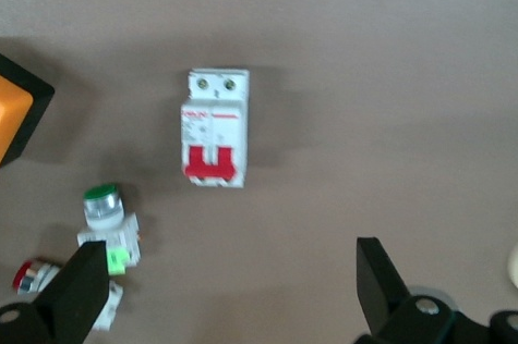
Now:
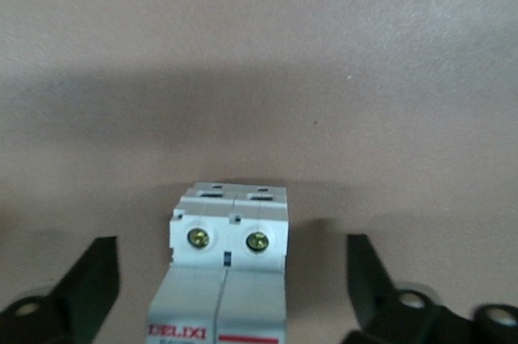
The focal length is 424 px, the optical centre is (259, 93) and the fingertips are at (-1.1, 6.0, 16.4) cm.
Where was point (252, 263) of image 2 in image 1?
[227, 95]
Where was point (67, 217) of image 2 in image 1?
[129, 86]
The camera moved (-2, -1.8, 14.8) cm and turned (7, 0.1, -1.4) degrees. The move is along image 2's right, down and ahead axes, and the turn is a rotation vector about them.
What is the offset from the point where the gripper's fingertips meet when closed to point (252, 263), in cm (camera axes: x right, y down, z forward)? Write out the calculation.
Match in image 1: (227, 95)
Lens distortion: small
Corrected for the turn = (227, 95) rotated by (-7, -0.1, 1.4) degrees = (225, 146)
Shift in y = 146 - 263 = -117 px
Pixels from centre = 146 - 93 = 53 px
Depth = (focal length * move down - pixels from centre * move ahead) / shift = (424 * (-1.8) - 53 * 14.8) / (-117) = (-763.2 - 784.4) / (-117) = -1547.6 / (-117) = 13.2 cm
Right of the camera = (x - centre x) * depth / focal length = (252 - 259) * 13.2 / 424 = -0.2 cm
Down from the camera = (y - centre y) * depth / focal length = (263 - 93) * 13.2 / 424 = 5.3 cm
Offset = (right, down, depth) - fingertips = (-0.2, 5.3, 13.2) - (-1.1, 6.0, 16.4) = (0.9, -0.7, -3.2) cm
Between the fingers? maybe
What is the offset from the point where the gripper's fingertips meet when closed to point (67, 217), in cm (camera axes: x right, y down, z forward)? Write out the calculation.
Match in image 1: (129, 86)
Lens distortion: small
Corrected for the turn = (129, 86) rotated by (-7, -0.1, 1.4) degrees = (127, 135)
Shift in y = 135 - 217 = -82 px
Pixels from centre = 135 - 93 = 42 px
Depth = (focal length * move down - pixels from centre * move ahead) / shift = (424 * (-1.8) - 42 * 14.8) / (-82) = (-763.2 - 621.6) / (-82) = -1384.8 / (-82) = 16.9 cm
Right of the camera = (x - centre x) * depth / focal length = (67 - 259) * 16.9 / 424 = -7.7 cm
Down from the camera = (y - centre y) * depth / focal length = (217 - 93) * 16.9 / 424 = 4.9 cm
Offset = (right, down, depth) - fingertips = (-7.7, 4.9, 16.9) - (-1.1, 6.0, 16.4) = (-6.6, -1.1, 0.5) cm
Between the fingers? no
